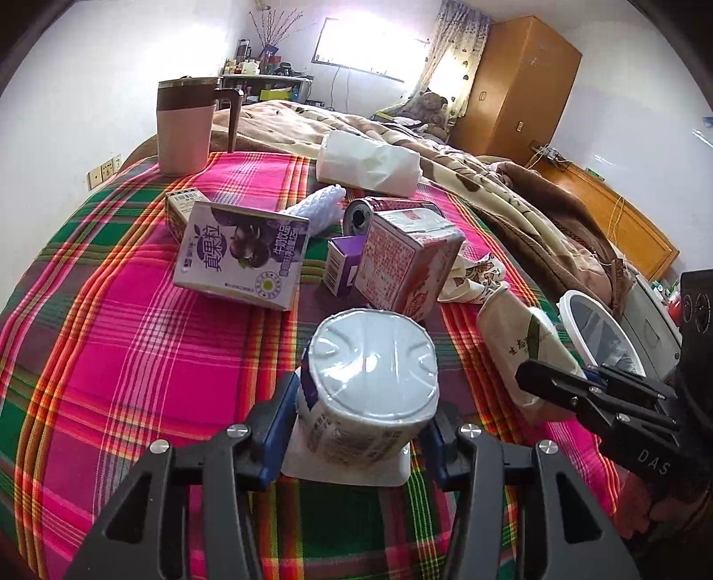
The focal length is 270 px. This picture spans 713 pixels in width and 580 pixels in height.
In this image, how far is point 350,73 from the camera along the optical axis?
1854 millimetres

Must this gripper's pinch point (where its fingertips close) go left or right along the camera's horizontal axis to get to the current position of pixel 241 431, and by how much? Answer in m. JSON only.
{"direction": "left", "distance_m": 0.035}

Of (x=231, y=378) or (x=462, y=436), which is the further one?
(x=231, y=378)

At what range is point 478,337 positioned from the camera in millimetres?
202

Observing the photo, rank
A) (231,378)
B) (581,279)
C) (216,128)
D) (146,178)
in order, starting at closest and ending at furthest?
(231,378) → (146,178) → (216,128) → (581,279)

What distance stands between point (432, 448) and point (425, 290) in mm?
108

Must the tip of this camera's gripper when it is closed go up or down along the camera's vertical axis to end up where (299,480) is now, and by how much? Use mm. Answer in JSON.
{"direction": "down", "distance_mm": 42}

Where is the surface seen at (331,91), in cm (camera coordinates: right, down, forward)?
(-19.8, -200.4, 196.7)

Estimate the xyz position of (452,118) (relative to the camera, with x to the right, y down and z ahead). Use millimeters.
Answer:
(952, -1801, 2043)

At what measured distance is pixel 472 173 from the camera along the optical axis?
2.524 ft

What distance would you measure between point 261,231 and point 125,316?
4.19 inches

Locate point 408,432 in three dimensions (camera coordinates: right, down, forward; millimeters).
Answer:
(17, 39, 78)

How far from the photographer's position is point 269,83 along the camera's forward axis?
168.3 cm

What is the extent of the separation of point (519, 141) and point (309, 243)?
224.6cm

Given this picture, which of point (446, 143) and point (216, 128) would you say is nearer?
point (216, 128)

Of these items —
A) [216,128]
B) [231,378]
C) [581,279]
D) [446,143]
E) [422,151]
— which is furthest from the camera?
[446,143]

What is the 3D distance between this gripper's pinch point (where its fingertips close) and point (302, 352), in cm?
3.8

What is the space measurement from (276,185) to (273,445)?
0.301m

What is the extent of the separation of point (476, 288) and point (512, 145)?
2.173 metres

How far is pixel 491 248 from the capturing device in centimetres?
33.0

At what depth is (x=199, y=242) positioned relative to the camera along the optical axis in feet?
0.430

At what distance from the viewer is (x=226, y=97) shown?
0.792 ft

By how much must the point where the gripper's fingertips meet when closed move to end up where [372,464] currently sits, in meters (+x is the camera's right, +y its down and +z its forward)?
(0.008, 0.030, -0.030)

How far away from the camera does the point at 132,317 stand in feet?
0.431

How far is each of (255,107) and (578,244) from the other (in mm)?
1418

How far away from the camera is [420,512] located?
4.03 inches

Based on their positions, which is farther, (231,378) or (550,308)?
(550,308)
